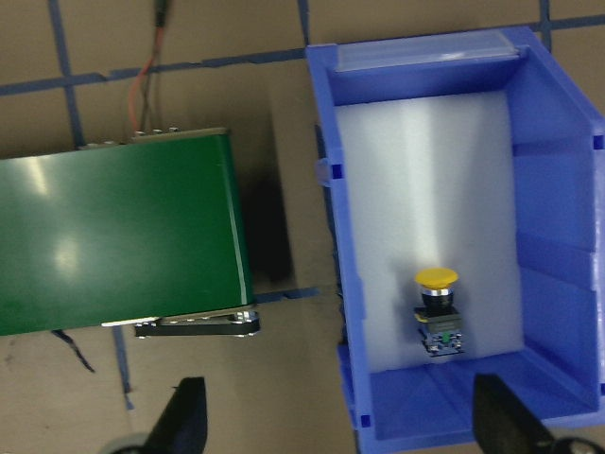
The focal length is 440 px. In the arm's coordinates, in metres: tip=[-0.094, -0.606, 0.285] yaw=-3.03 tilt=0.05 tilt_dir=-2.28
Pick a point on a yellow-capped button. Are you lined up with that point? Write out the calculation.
Yellow-capped button: pixel (431, 278)
Going straight down, the gripper lands at: (305, 262)
Gap right in the image ≈ 0.114 m
Gap up in the image ≈ -0.011 m
Image right, in the arm's axes = (cos(yaw), sin(yaw)) = (cos(-3.03), sin(-3.03)) = (-0.994, -0.111)
Image up, in the arm's axes = (-sin(yaw), cos(yaw)) = (0.111, -0.994)
Move = gap right · image right + gap up · image up = 0.114 · (-0.994, -0.111) + (-0.011) · (0.111, -0.994) = (-0.115, -0.002) m
Target = tip + move = (-0.094, -0.606) + (-0.115, -0.002) = (-0.209, -0.608) m
Length of the move = √((-0.115)² + (-0.002)²) = 0.115 m
Lined up (within 0.02 m)? 0.115 ≥ 0.02, so no
